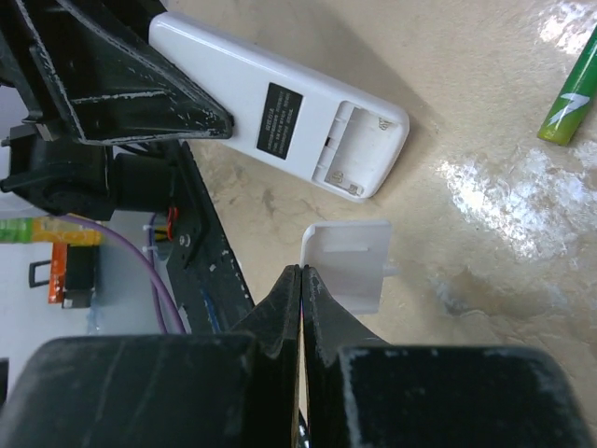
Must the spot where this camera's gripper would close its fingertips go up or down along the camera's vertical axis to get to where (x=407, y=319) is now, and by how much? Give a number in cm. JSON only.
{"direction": "down", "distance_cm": 2.7}

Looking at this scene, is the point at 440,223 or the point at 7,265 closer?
the point at 440,223

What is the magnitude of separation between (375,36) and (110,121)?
0.153 meters

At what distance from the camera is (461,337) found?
0.528ft

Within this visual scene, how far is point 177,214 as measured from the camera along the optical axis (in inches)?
15.88

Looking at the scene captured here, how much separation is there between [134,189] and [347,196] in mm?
270

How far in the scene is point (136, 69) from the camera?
0.174m

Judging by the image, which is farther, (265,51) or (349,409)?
(265,51)

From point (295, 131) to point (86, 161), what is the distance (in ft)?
0.816

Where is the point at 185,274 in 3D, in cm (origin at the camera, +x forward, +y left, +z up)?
(39.7, 13.1, -4.9)

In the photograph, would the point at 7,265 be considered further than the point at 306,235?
Yes

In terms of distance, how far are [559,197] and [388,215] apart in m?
0.079

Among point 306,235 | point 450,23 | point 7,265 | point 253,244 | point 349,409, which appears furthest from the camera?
point 7,265

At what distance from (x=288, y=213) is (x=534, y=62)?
16.9 cm

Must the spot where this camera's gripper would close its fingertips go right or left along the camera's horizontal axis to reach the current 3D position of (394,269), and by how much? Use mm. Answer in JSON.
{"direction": "right", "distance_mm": 37}

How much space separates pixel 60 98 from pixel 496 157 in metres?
0.205

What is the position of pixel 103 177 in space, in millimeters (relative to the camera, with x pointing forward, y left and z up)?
(344, 191, 49)

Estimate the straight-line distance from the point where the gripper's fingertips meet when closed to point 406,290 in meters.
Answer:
0.064

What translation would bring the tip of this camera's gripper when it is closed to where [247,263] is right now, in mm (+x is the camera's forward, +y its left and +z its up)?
(159, 47, -11)

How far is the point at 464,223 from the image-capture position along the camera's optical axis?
16.2cm

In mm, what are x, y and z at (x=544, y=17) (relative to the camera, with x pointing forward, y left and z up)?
(139, -92, 82)

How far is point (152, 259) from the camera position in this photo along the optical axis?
0.481 metres

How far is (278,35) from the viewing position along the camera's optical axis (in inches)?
11.14

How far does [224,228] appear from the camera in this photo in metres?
0.345

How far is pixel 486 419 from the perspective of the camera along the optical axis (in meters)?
0.029

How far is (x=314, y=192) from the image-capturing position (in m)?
0.243

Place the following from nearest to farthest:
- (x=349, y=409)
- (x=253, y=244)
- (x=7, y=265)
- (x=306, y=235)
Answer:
(x=349, y=409)
(x=306, y=235)
(x=253, y=244)
(x=7, y=265)
